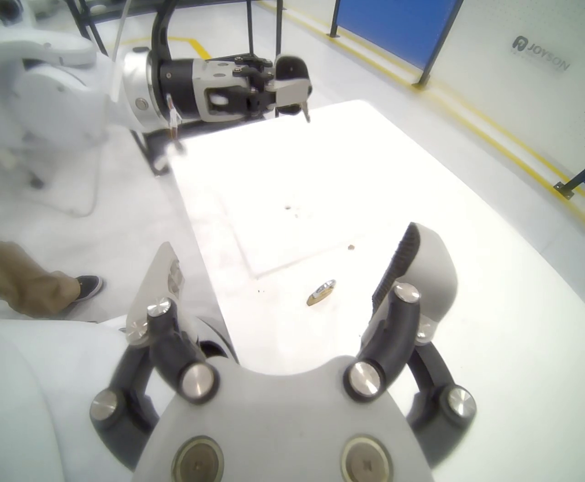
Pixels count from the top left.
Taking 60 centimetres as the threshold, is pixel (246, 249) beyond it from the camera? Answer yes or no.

No

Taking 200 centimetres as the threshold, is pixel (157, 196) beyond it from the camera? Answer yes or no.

No

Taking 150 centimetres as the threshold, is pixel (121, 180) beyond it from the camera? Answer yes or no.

No

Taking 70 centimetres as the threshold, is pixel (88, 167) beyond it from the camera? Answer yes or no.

Yes

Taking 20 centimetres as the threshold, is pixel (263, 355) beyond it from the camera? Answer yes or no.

Yes

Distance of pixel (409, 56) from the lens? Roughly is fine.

Its depth is about 81 inches.

